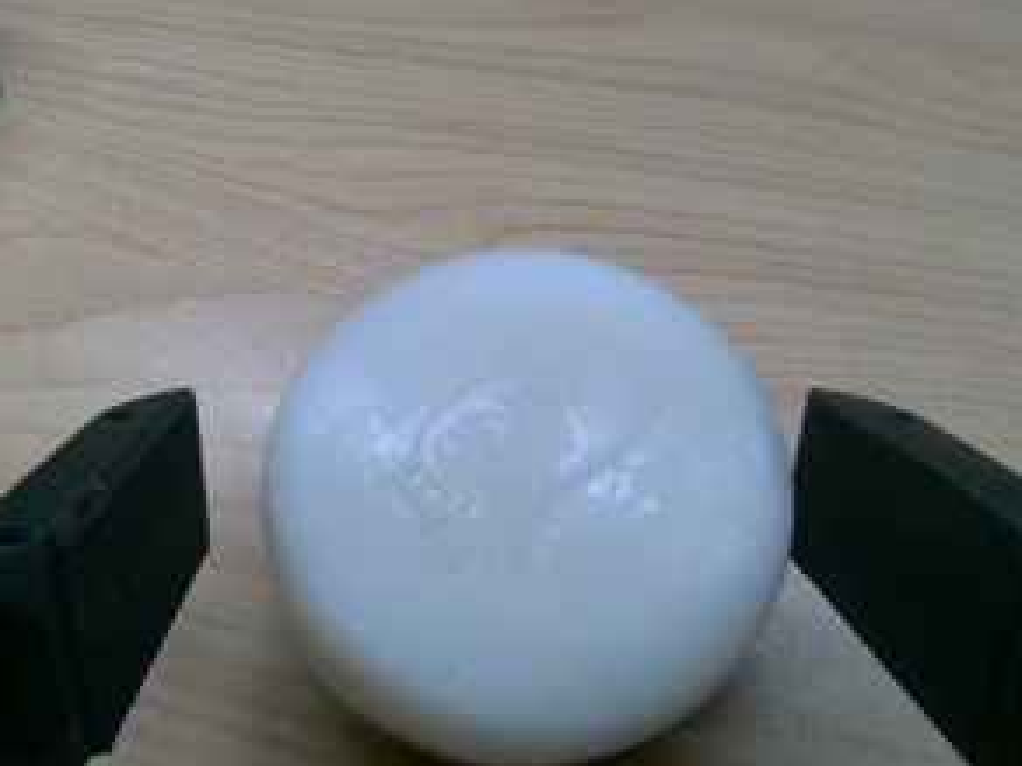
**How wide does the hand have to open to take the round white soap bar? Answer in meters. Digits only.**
0.061

